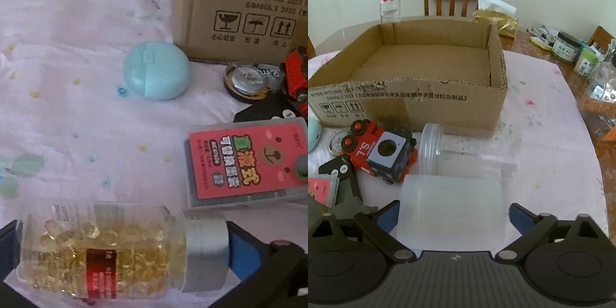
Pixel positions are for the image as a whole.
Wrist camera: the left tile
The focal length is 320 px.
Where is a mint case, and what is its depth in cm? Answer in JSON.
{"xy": [156, 70], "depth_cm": 22.0}
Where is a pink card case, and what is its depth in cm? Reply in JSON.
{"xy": [250, 161], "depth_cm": 17.9}
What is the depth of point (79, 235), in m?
0.127
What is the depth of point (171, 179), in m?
0.191
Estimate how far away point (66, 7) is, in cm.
31.1
